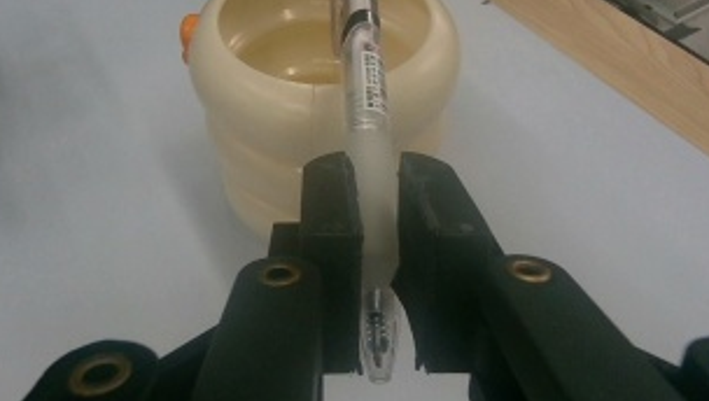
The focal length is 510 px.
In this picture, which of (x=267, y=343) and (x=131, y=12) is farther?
(x=131, y=12)

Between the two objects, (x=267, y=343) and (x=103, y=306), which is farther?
(x=103, y=306)

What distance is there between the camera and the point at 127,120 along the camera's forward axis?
0.287 meters

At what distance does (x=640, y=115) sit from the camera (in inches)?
11.96

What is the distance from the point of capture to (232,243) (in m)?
0.242

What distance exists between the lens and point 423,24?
7.93 inches

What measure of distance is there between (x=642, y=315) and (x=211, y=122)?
0.205 m

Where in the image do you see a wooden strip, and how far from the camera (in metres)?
(635, 50), 0.373 metres

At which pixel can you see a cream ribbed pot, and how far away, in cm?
(325, 96), 16.6 cm

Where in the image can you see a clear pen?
[364, 71]

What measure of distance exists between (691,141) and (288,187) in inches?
10.57

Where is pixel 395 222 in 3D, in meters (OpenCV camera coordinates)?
(0.008, 0.004, 0.101)

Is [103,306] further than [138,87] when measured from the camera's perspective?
No

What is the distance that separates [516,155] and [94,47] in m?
0.272

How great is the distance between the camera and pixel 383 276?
9.8 cm

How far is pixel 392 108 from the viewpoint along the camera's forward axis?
6.69 inches

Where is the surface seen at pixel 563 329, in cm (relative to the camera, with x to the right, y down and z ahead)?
(2.5, 1.6, 6.2)

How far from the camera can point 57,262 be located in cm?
23.2

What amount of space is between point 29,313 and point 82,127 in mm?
113

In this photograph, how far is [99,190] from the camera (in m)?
0.257
